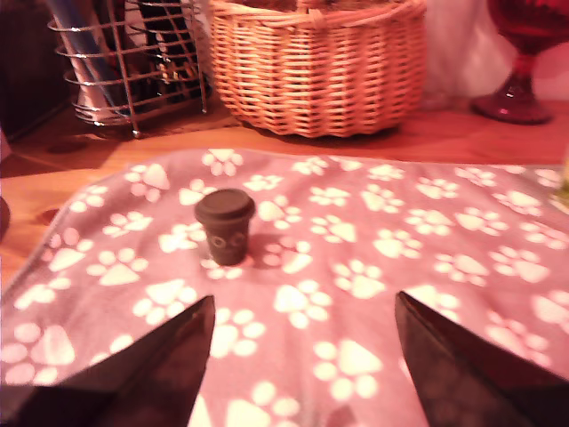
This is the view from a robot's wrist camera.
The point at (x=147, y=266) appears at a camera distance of 249 mm.
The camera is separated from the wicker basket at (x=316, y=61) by 347 mm.
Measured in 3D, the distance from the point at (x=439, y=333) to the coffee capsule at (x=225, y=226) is 150 mm.
